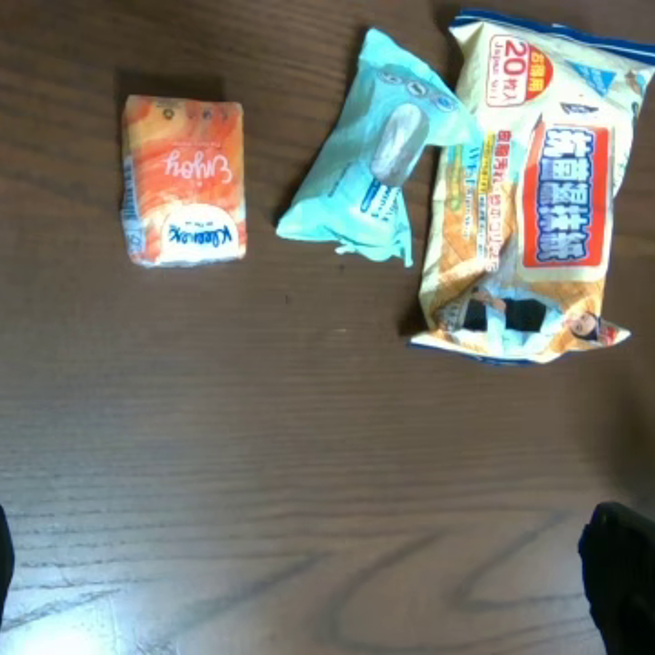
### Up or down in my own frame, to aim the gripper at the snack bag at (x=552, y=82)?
up

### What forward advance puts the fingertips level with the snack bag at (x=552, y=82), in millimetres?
272 mm

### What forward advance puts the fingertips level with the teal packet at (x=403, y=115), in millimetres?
245 mm

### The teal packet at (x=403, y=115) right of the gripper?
yes

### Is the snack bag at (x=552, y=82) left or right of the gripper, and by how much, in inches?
5.5 in to the right

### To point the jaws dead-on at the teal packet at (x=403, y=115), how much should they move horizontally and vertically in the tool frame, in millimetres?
56 mm to the right; 38 mm up

